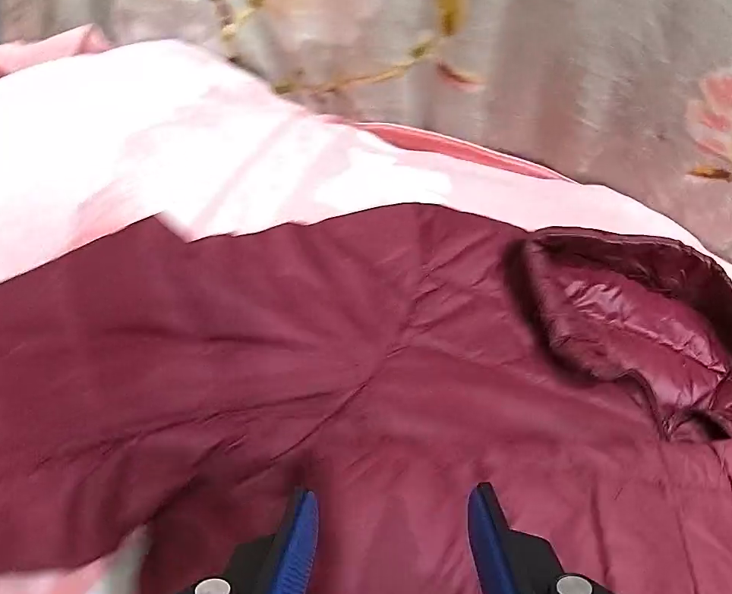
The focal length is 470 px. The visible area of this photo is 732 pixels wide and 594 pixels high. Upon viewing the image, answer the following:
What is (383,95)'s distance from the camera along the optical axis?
436 mm

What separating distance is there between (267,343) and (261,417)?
1.62 inches

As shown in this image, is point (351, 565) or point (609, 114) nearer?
point (351, 565)

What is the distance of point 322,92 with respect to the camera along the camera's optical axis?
453 mm

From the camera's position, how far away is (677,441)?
24.0cm

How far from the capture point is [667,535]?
191 mm

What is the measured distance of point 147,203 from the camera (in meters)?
0.271

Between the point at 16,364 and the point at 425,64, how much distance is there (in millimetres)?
390

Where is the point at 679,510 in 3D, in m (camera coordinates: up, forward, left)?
(-0.115, 0.205, -0.181)

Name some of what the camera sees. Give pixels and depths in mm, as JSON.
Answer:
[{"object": "grey floral bedsheet", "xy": [544, 12], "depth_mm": 313}, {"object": "maroon quilted jacket", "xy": [377, 391], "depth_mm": 226}, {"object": "pink cloth", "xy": [36, 141], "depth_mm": 264}]

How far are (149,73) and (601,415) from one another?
431 millimetres

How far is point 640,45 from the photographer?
11.72 inches

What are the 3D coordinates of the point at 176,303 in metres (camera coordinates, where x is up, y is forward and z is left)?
(-0.001, 0.226, 0.096)

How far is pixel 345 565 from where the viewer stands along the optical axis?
0.161 metres

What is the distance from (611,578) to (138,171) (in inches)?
14.00

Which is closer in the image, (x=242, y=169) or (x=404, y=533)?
(x=404, y=533)

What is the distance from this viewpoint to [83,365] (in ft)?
0.658

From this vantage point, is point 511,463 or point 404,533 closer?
point 404,533
